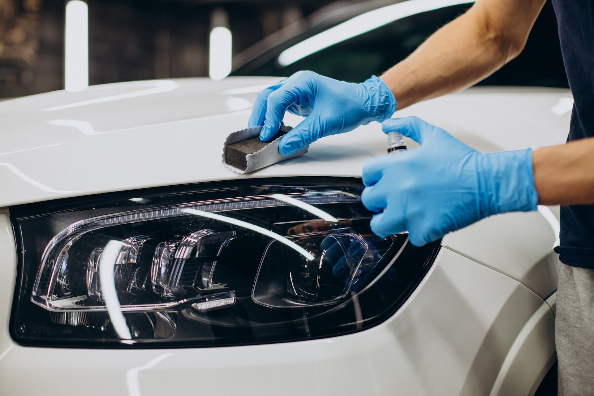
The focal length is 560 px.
Quick sanity check: the gray microfiber cloth more than 100 centimetres out from the camera? Return a boolean.
Answer:
false
If I'm looking through this camera, how far away is the blue nitrile glove at pixel (442,183)? Answer in a sentence.
Answer:
The blue nitrile glove at pixel (442,183) sits 57.4 centimetres from the camera.
How far away does the spot at pixel (581,38) sit from the point where this was shot? Answer in a sentence.
Answer:
The spot at pixel (581,38) is at a depth of 63.0 centimetres.
camera distance: the spot at pixel (524,222) less than the headlight lens? Return a boolean.
Answer:
false
distance camera the spot at pixel (484,58)
Answer in a sentence.
Answer:
The estimated depth of the spot at pixel (484,58) from the camera is 83.7 centimetres.
